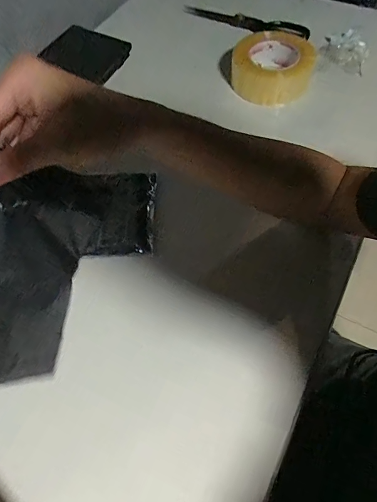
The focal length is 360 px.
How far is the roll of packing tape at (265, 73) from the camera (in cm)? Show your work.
Edges: (231, 65), (315, 65)
True span ≈ 14.0 cm
Span in the image = 315 - 231 = 84 px
Distance from the camera = focal length * true span / span in the image = 360 * 14.0 / 84 = 60.0 cm
